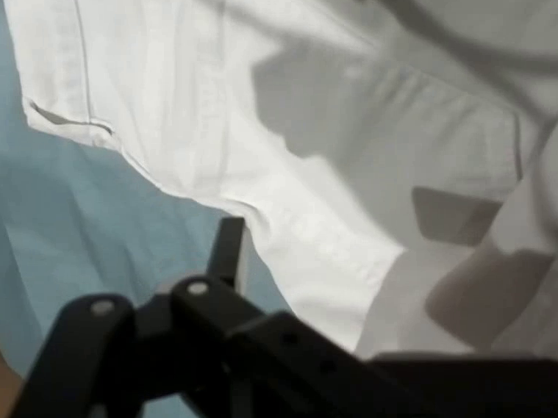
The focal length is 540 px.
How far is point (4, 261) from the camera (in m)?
0.530
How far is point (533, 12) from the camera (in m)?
0.195
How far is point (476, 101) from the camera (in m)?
0.223
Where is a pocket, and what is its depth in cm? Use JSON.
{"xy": [377, 134], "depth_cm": 25.1}
